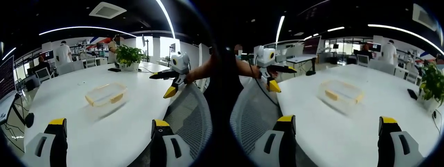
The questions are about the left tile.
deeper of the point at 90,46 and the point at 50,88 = the point at 90,46
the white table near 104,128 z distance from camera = 0.22 m
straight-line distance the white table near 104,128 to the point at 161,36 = 6.30 m
